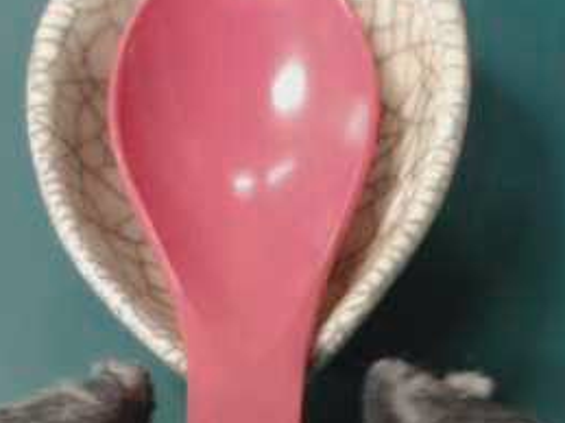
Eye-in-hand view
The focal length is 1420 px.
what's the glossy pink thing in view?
It's a pink spoon with a wide, rounded bowl.
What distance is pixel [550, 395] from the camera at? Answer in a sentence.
From the viewpoint of this photo, pixel [550, 395] is 7.7 in away.
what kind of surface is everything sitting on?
A plain dark teal-green surface.
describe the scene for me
A shiny pink spoon lies over a cream dish with a brown crackle pattern and a ridged rim. The background is plain dark teal, and two dark gripper fingertips show at the bottom corners.
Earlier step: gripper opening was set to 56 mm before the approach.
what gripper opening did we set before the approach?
56 mm
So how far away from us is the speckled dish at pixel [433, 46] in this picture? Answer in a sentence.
From where the picture was taken, the speckled dish at pixel [433, 46] is about 7.7 in away.
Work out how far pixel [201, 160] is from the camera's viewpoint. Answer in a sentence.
The camera's distance to pixel [201, 160] comes out to 7.8 in.
